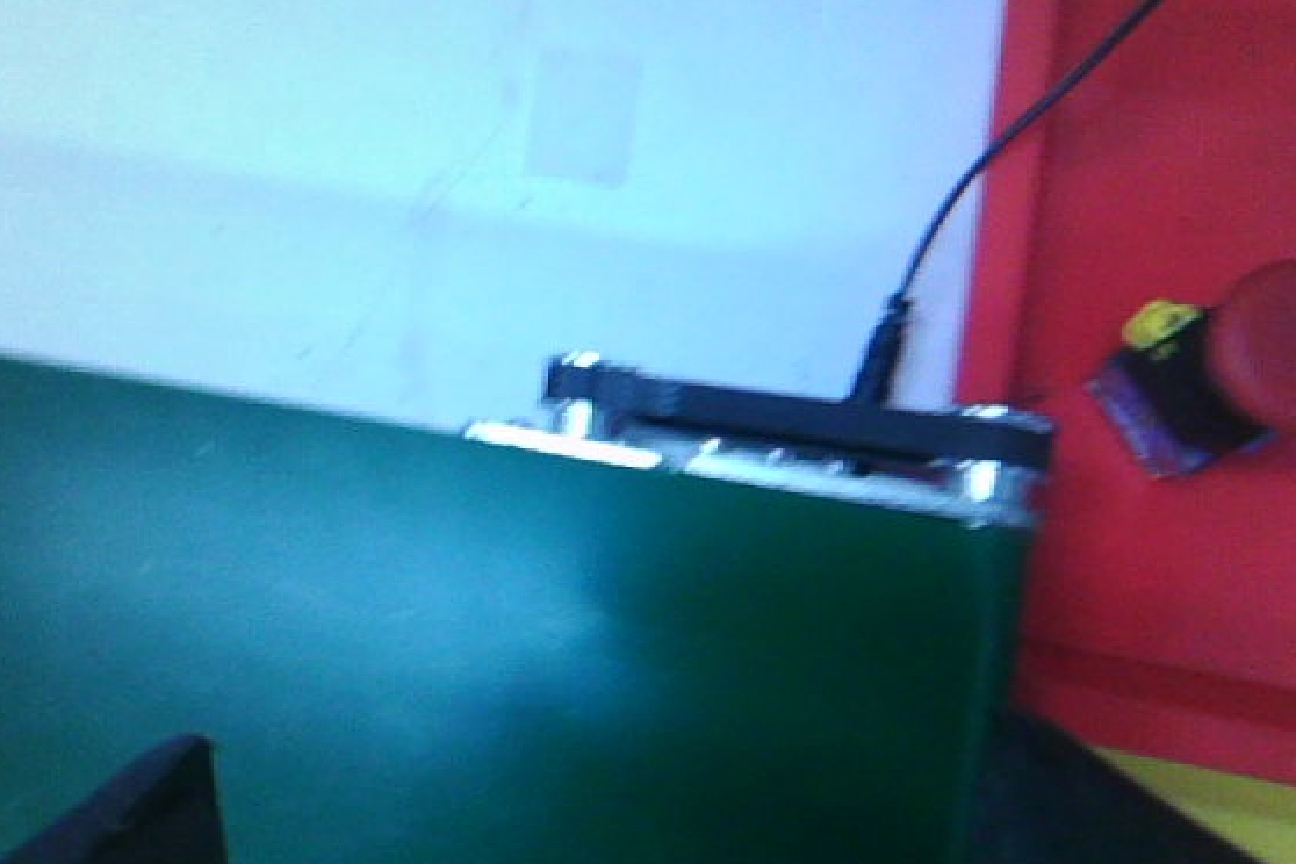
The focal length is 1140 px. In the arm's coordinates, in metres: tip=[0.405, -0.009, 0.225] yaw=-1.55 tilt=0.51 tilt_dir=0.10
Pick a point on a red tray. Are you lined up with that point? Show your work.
Red tray: at (1185, 598)
Where the gripper would land: (645, 739)
Gap right in the image ≈ 0.146 m
Gap up in the image ≈ 0.031 m
Image right, in the arm's axes = (cos(yaw), sin(yaw)) = (cos(-1.55), sin(-1.55)) = (0.021, -1.000)
Image up, in the arm's axes = (-sin(yaw), cos(yaw)) = (1.000, 0.021)
Move = gap right × image right + gap up × image up = 0.146 × (0.021, -1.000) + 0.031 × (1.000, 0.021) = (0.034, -0.145) m
New position = tip + move = (0.405, -0.009) + (0.034, -0.145) = (0.439, -0.154) m
Length of the move = √(0.034² + (-0.145)²) = 0.149 m
Lined up (within 0.02 m)? 0.149 ≥ 0.02, so no
